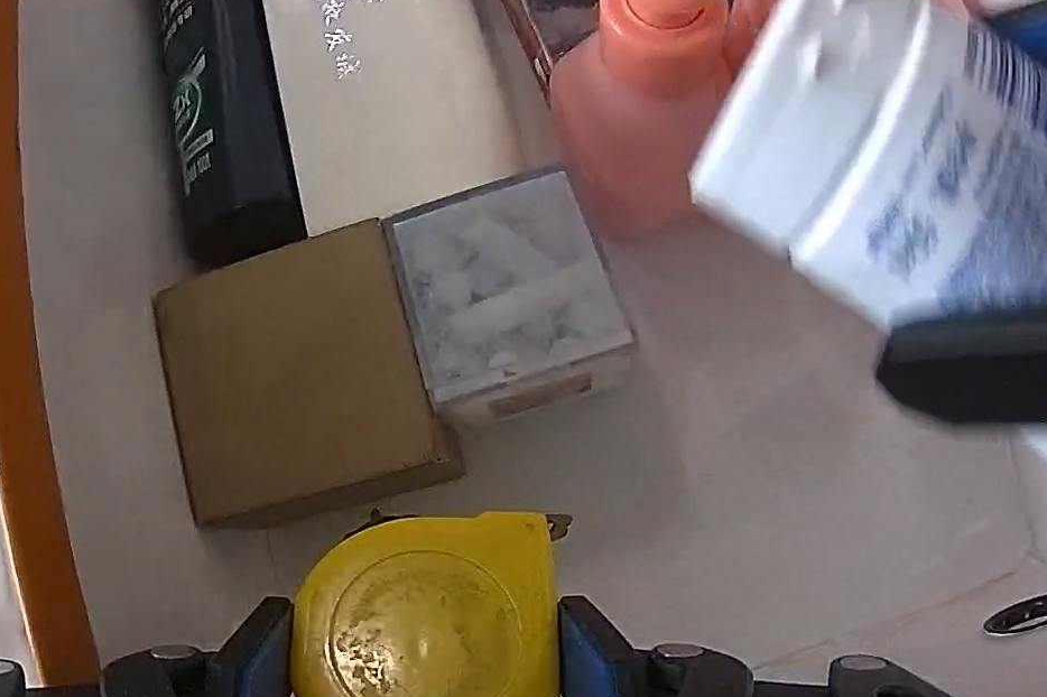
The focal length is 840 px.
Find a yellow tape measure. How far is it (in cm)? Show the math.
Location: (426, 658)
Endpoints: (291, 655), (559, 649)
Size in pixels = √((559 - 291)² + (655 - 649)²) = 268 px
Real size ≈ 4.2 cm
Distance from the camera = focal length × real size / size in pixels = 840 × 4.2 / 268 = 13.2 cm
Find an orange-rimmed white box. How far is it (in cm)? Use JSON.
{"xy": [3, 142], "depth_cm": 14.1}
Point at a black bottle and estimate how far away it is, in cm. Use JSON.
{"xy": [205, 75], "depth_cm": 21.3}
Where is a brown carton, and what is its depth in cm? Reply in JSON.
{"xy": [295, 389], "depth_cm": 18.7}
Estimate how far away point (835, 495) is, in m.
0.21
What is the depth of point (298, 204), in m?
0.21
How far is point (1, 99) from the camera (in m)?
0.14
